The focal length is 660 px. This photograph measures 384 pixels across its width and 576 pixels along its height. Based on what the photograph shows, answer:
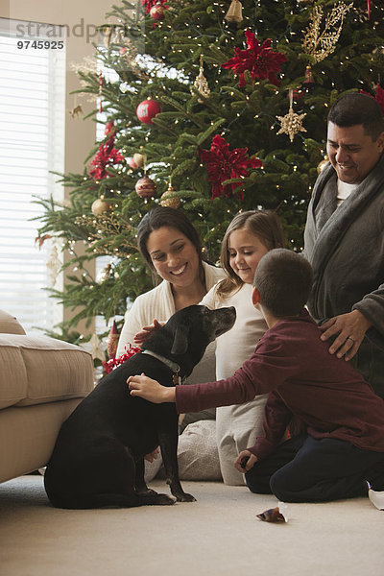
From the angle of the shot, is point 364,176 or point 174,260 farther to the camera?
point 174,260

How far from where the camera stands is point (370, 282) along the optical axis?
6.64ft

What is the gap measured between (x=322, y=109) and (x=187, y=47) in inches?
27.4

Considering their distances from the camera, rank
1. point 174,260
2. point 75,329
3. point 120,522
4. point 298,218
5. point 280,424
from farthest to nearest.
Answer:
1. point 75,329
2. point 298,218
3. point 174,260
4. point 280,424
5. point 120,522

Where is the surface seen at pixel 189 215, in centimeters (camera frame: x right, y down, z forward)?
(-1, -34, 309)

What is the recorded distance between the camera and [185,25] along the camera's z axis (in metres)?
3.28

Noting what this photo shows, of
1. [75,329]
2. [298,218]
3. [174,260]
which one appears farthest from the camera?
[75,329]

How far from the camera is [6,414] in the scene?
160cm

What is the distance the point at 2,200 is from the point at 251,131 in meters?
2.08

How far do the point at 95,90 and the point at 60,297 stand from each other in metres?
1.14

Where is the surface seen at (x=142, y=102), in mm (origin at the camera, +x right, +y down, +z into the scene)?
(-236, -888, 3158)

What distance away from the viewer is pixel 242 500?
184 cm

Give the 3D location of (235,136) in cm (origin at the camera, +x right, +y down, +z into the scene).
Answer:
(21, -72, 316)

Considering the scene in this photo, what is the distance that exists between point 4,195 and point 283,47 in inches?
93.4

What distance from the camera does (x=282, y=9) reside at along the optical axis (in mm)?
3125

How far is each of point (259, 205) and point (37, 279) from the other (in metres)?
2.01

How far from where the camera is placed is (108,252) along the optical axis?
11.2 ft

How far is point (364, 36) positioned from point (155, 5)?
1.02m

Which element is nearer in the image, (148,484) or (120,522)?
(120,522)

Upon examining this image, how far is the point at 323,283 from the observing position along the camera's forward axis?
2.11m

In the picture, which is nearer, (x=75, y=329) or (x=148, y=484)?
(x=148, y=484)

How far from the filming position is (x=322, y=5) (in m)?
2.93

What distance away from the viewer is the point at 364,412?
1776 millimetres
